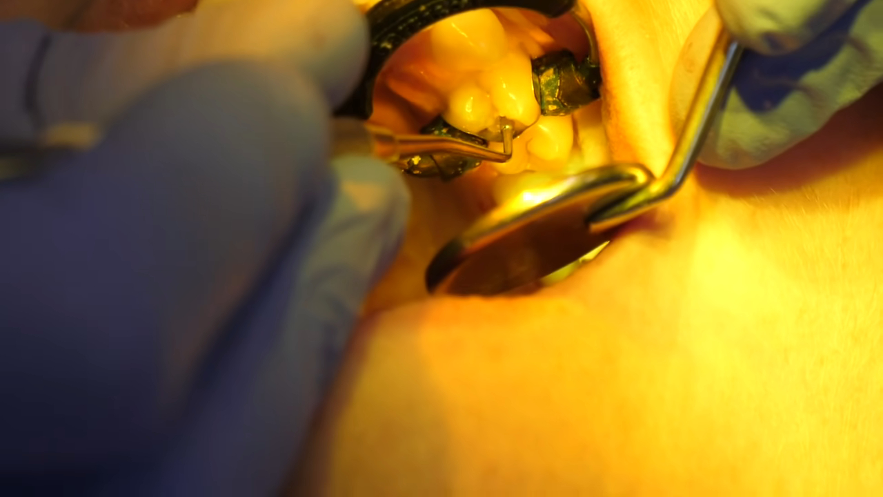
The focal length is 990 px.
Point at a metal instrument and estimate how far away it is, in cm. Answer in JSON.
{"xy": [577, 207], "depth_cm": 9.2}
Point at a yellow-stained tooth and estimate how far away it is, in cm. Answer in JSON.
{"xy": [512, 88], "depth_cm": 11.2}
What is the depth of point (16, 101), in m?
0.09
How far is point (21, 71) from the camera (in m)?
0.09
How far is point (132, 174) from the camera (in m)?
0.07
